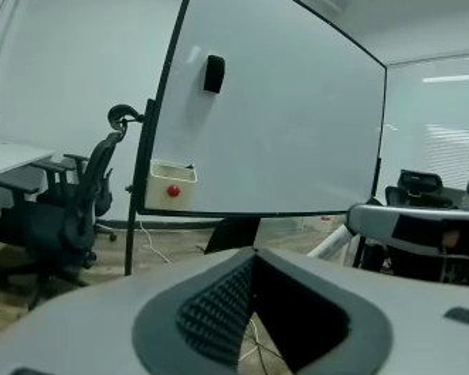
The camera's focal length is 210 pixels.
**Which is closer to where the photo was taken from, the spot at pixel [94, 66] or the whiteboard at [281, 122]?**
The whiteboard at [281, 122].

**How far is the whiteboard at [281, 122] away from the spot at pixel [77, 238] (m)?**
About 1.18 m.

**Is the spot at pixel [77, 238] out past 1.6 m from the camera?**
No.

**Is the spot at pixel [428, 66] nearer the camera than the spot at pixel [414, 187] is?**
No.

**How far from the spot at pixel [228, 113] is the spot at pixel [414, 187] (m)?**
About 1.45 m.

**What's the range from the camera to the spot at pixel [176, 222] (m)?**
About 2.57 m.

**which of the spot at pixel [434, 146] and the spot at pixel [228, 113] does the camera see from farther away**
The spot at pixel [434, 146].

